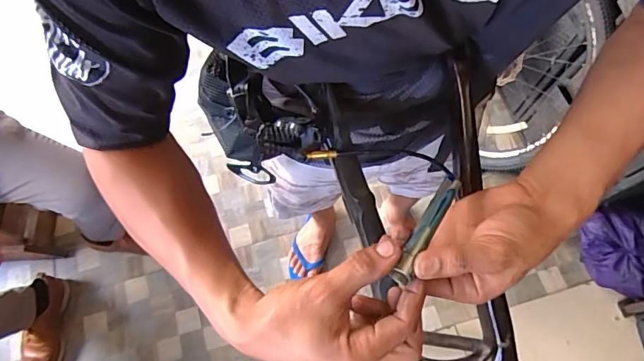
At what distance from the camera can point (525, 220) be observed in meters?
0.338

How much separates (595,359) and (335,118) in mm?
1270

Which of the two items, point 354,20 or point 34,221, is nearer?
point 354,20

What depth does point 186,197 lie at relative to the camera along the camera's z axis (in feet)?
1.334

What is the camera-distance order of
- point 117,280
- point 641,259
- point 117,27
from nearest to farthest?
point 117,27
point 641,259
point 117,280

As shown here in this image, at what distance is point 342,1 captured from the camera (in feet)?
0.929

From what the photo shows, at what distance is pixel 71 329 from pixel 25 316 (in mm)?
147

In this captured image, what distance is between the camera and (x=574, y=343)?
133.3 cm

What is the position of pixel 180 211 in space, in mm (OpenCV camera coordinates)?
(-121, 27, 388)

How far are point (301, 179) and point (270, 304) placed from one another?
38.9cm

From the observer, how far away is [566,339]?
1.348 metres

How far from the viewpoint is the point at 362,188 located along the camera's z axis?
0.464 metres

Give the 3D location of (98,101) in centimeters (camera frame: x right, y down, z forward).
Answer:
(-17.2, -6.1, 34.9)

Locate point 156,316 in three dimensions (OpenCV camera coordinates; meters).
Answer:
(-0.488, 0.400, 1.338)

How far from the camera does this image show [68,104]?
0.370 metres

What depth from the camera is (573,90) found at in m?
1.195

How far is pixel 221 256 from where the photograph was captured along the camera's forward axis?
374mm

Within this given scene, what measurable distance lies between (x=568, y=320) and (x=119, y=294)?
4.447ft

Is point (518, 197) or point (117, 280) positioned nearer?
point (518, 197)

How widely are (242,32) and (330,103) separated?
155mm

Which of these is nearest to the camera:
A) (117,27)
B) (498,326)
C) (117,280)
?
(117,27)

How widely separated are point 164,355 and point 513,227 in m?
1.215

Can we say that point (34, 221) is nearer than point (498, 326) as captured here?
No
